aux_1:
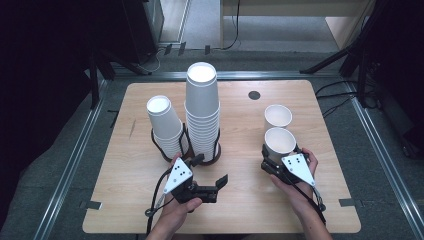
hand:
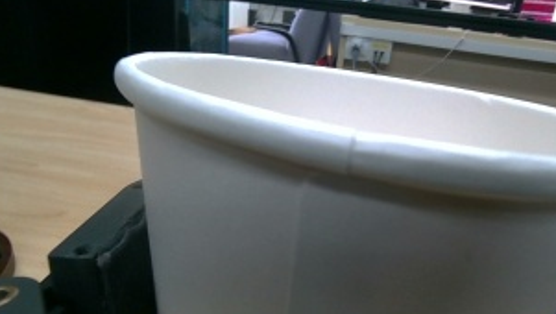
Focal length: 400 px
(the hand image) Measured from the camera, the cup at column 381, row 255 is 1.8 inches away.
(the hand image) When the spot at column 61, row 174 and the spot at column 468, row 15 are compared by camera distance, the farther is the spot at column 468, row 15.
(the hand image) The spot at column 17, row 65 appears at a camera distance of 57.1 inches.
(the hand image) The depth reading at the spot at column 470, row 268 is 1.8 inches.
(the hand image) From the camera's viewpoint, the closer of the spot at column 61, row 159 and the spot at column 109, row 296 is the spot at column 109, row 296.
